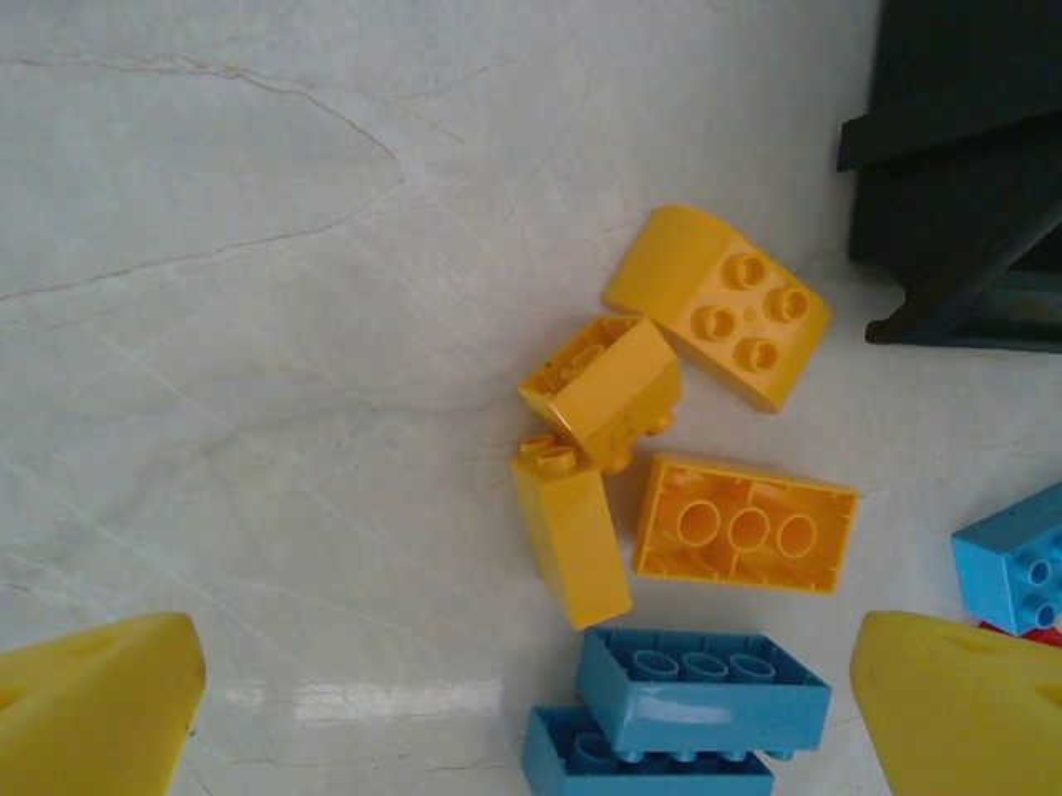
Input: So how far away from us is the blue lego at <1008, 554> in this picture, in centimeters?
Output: 20.7
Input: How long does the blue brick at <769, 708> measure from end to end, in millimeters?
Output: 70
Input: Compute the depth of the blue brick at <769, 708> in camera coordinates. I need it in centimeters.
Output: 17.6
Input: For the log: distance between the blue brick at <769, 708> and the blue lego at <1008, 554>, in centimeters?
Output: 10.0
